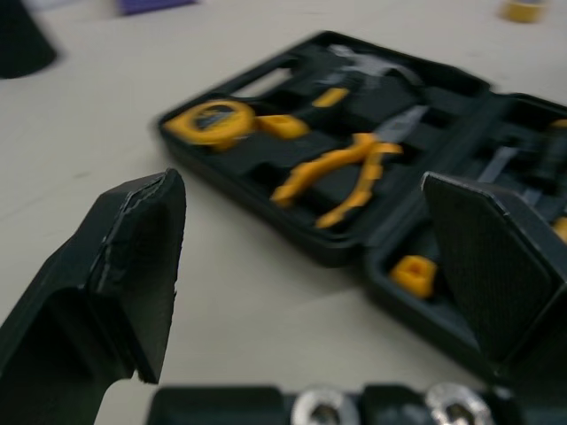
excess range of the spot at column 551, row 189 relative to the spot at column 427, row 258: 49mm
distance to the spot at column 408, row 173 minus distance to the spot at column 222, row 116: -39mm
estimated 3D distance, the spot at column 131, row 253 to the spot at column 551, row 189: 274mm
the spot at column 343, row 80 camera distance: 307mm
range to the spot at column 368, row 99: 293mm
